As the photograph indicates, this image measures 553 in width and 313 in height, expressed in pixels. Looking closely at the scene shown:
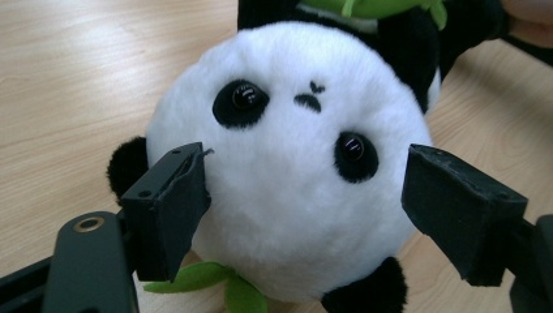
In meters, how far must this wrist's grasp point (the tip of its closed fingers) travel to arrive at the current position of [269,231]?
0.032

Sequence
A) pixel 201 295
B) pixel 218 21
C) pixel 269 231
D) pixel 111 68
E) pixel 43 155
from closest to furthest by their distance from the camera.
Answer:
pixel 269 231 < pixel 201 295 < pixel 43 155 < pixel 111 68 < pixel 218 21

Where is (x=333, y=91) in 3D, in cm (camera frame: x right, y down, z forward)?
(2.4, -2.8, 12.1)

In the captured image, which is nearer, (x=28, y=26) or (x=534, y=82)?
(x=28, y=26)

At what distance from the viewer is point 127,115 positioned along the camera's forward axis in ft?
0.700

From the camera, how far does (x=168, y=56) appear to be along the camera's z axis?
26.6cm

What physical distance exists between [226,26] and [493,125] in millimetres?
310

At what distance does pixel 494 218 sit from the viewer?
0.062 metres

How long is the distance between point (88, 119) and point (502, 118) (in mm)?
403

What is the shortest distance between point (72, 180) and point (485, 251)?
0.206 meters

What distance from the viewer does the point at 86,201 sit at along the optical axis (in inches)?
6.62

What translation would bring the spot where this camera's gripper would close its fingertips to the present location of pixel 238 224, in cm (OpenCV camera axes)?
(-2.6, 2.7, 1.0)

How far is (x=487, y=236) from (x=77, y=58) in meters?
0.301

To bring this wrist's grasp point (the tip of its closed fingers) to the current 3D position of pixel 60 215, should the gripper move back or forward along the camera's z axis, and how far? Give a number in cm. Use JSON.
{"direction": "forward", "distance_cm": 4.9}

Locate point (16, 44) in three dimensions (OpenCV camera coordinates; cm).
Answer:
(-22.0, -9.4, 23.8)

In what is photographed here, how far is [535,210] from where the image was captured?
0.233 meters

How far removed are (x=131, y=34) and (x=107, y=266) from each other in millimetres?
286

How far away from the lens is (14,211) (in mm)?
157

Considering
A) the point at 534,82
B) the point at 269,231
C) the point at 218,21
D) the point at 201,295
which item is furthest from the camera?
the point at 534,82

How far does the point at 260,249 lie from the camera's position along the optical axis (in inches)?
4.70

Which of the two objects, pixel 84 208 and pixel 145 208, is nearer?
pixel 145 208

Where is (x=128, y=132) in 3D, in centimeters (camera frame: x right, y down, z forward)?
(-10.7, -1.8, 20.4)

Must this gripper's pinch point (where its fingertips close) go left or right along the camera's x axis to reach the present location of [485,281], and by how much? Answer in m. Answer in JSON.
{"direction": "right", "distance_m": 0.040}

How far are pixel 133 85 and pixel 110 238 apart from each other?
0.206 m

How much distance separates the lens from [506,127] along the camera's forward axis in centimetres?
30.2

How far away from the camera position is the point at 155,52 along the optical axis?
266mm

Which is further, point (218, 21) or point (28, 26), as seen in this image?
point (218, 21)
